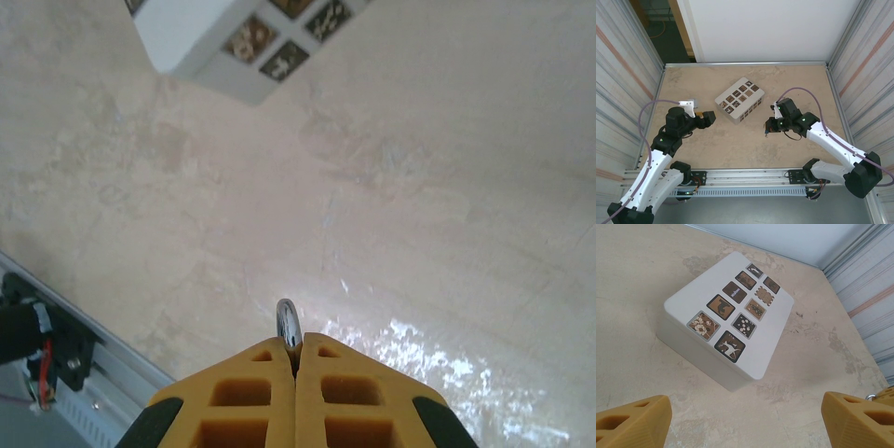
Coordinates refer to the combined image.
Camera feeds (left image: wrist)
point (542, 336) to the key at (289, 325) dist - 16cm
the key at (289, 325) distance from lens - 9cm
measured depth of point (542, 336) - 19cm
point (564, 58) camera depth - 18cm
